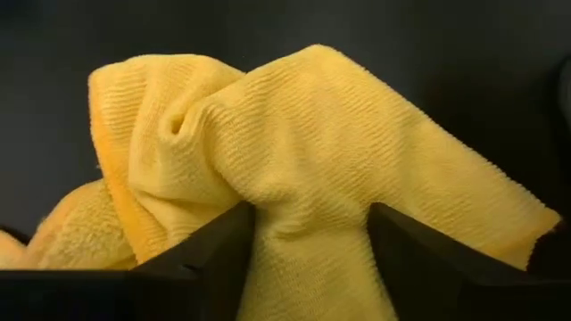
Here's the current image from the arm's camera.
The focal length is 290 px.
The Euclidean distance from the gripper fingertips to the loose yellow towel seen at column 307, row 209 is 16 mm.
